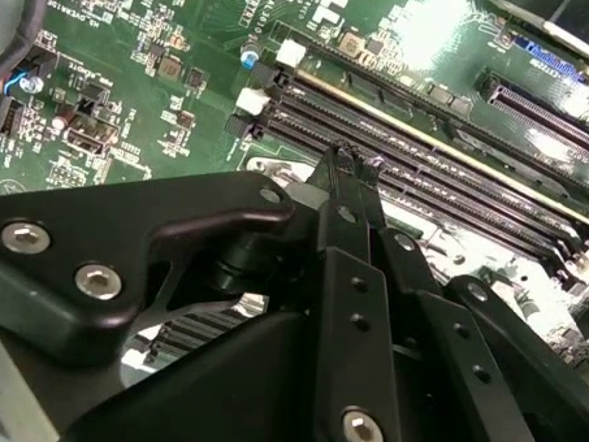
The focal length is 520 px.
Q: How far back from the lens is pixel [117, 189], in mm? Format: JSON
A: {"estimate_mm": 92}
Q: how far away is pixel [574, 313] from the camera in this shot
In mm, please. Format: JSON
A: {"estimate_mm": 234}
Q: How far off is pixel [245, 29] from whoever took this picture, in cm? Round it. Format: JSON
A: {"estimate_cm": 17}
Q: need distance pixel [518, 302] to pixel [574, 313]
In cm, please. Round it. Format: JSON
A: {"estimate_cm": 3}
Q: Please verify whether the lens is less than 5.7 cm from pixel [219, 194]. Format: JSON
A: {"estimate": false}
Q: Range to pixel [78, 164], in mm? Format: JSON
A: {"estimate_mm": 203}
